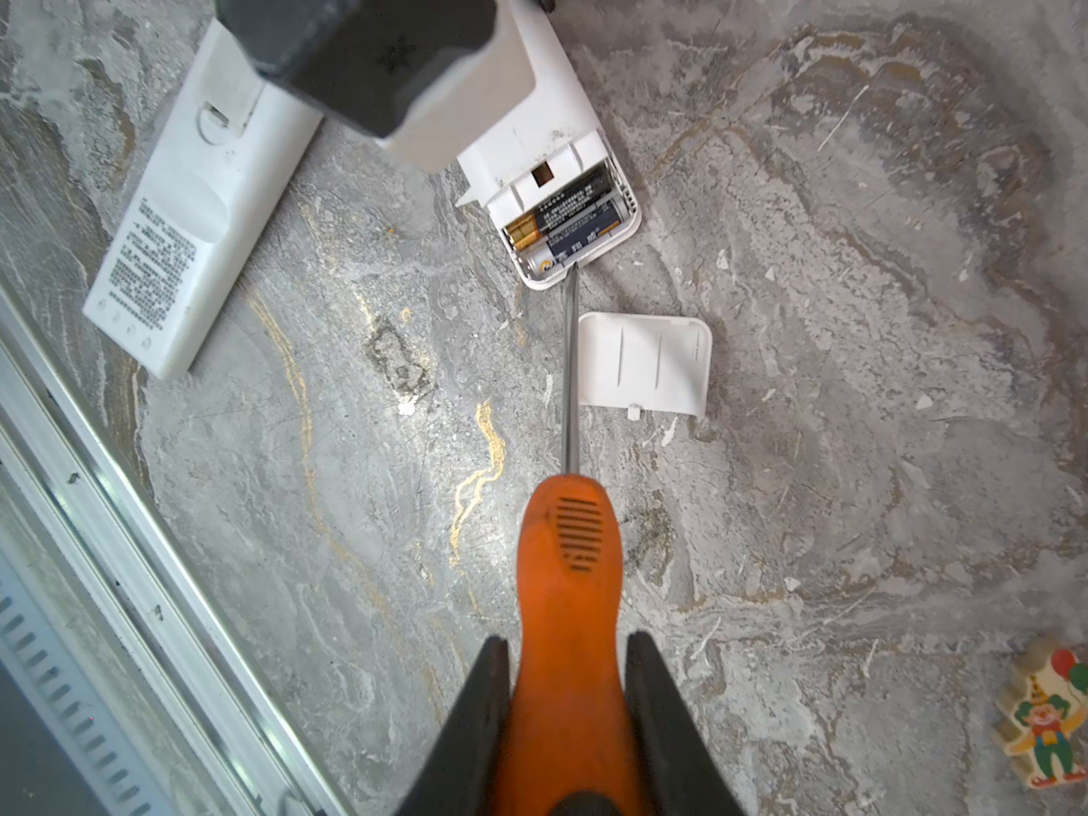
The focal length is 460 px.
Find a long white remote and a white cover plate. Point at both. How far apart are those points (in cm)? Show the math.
Long white remote: at (234, 137), depth ~ 18.2 cm
White cover plate: at (642, 355), depth ~ 18.9 cm
Difference in the image plane ~ 18.2 cm
Depth difference = 18.9 - 18.2 = 0.7 cm
Distance = sqrt(difference in the image plane**2 + depth difference**2) = sqrt(18.2**2 + 0.7**2) = 18.2 cm
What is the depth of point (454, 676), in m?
0.223
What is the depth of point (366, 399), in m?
0.211
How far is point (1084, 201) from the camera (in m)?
0.165
